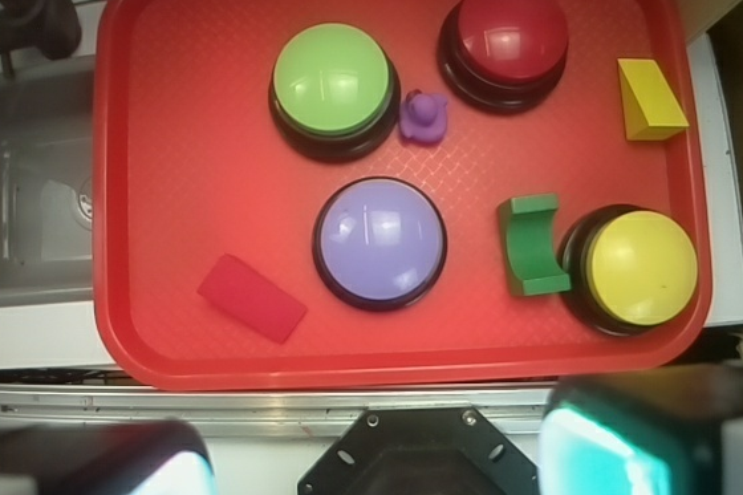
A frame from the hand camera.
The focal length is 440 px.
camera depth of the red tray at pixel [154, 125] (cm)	29
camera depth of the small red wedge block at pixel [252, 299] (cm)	27
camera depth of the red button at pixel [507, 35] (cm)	26
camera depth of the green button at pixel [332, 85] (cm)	25
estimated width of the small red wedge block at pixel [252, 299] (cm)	3
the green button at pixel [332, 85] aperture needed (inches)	3
